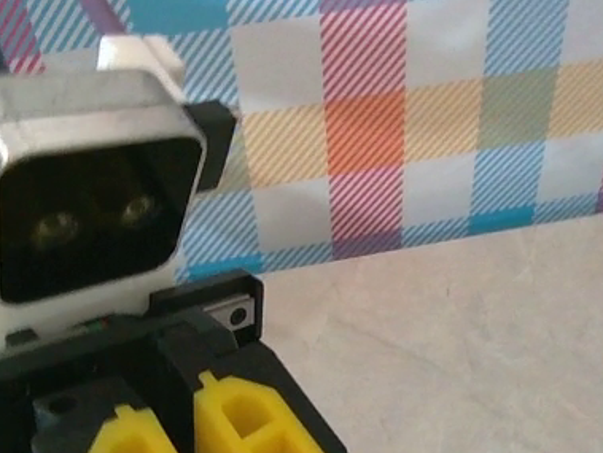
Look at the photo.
Determine whether the spot at (357,442) is positioned at a distance of less than 30 centimeters from the camera.
Answer: nope
In terms of depth, which comes first from the camera: the spot at (315,339) or the spot at (139,50)?
Answer: spot at (139,50)
Is it the case that the spot at (61,85) is closer to the camera than the spot at (460,285)?
Answer: yep
Depth to the spot at (358,259), please. Report lengths in centimeters. Round it. Leave out the unit.
Answer: 70
Give me the depth of the spot at (312,8). Report lengths in centimeters. Round it. Leave out the unit.
Answer: 61
